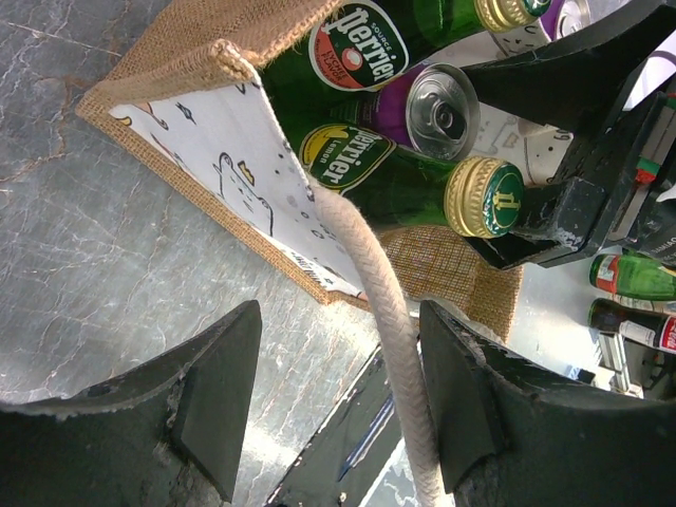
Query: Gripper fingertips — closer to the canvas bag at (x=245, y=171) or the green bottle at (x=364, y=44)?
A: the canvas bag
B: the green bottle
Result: A
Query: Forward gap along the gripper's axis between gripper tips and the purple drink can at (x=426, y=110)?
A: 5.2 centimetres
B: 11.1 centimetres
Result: B
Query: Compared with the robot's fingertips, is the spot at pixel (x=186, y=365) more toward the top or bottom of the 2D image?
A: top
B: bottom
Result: B
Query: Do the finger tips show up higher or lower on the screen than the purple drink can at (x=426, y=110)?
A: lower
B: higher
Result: A
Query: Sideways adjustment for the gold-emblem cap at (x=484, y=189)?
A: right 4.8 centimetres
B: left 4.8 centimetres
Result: A
